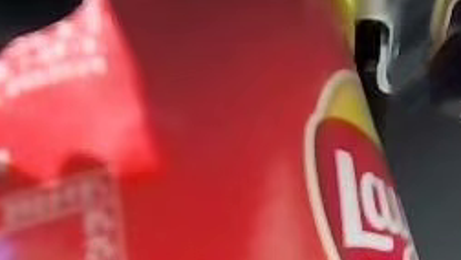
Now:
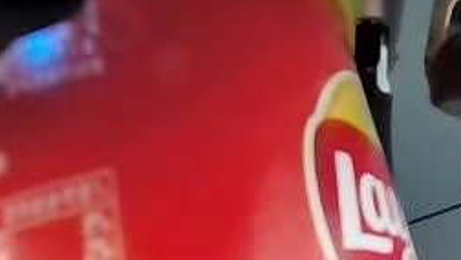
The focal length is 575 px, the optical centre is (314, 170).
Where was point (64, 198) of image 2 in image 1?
moved
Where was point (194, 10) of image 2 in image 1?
moved
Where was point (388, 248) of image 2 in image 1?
on the gripper
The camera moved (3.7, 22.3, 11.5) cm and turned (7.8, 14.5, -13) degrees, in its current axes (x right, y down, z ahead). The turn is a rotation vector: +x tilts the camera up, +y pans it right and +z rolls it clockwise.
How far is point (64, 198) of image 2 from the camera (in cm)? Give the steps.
Match in image 1: it moved, so can't triangulate
Estimated depth: about 6.7 cm
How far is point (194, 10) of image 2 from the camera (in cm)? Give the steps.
Match in image 1: it moved, so can't triangulate
Estimated depth: about 7.7 cm
